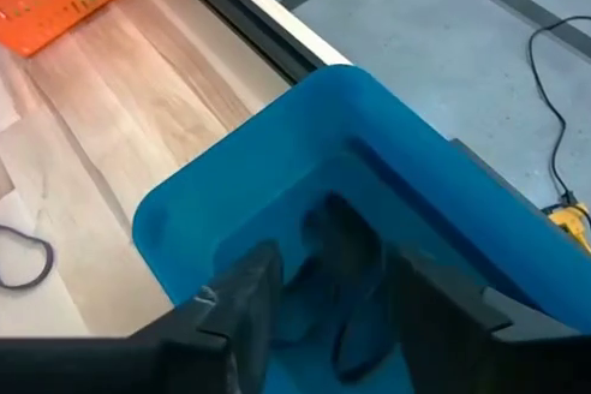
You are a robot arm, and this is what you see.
Looking at the image, how far left or right of the fingertips is the orange basket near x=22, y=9? I need it in centimeters.
20.7 to the left

Along the tool's pointing axis, how far past the tip is the orange basket? I need it in centimeters. Just the number.
20.3

